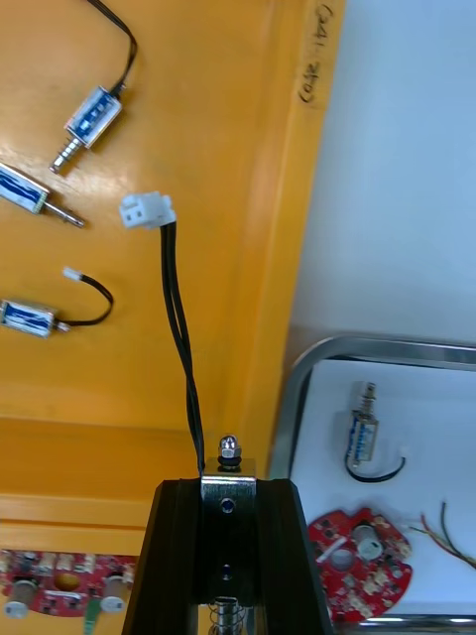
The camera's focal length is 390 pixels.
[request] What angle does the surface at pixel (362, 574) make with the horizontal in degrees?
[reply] 20°
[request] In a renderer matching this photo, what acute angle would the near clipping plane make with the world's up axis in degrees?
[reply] 76°
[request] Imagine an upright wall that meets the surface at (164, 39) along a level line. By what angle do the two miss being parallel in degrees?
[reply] 89°
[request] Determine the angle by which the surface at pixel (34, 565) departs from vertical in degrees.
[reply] 75°
